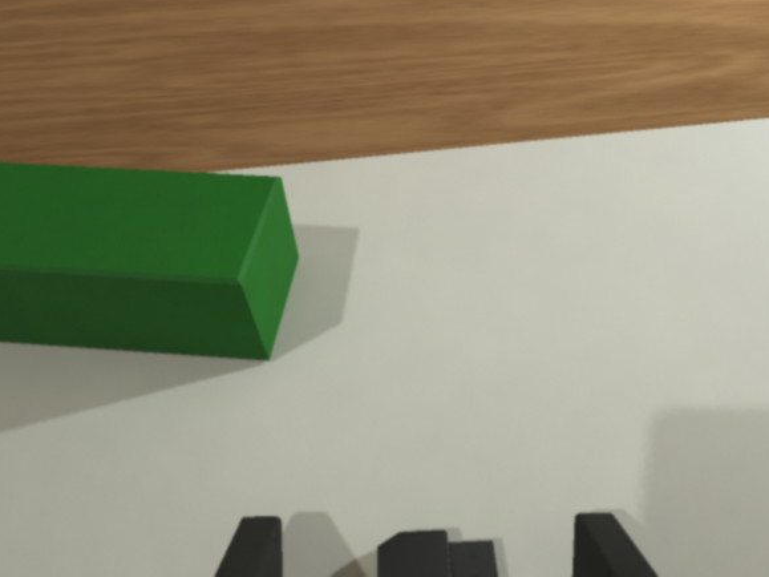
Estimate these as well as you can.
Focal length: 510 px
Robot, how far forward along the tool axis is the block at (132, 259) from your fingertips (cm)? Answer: Along where the gripper points, the separation between its tips and the block at (132, 259) is 2.9 centimeters.
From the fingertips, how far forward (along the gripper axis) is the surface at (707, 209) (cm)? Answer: Ignoring sideways offset, the surface at (707, 209) is ahead of the fingertips along the tool axis by 10.6 centimeters.
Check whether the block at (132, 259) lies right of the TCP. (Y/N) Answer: N
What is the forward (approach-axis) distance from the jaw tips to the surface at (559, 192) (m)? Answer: The axial distance from the jaws to the surface at (559, 192) is 0.116 meters.
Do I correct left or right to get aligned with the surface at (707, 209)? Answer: The side of the gripper that the surface at (707, 209) is on is the right.
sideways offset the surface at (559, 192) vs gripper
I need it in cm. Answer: I need to move sideways to line up with the surface at (559, 192), and the move is 7.0 centimeters right.
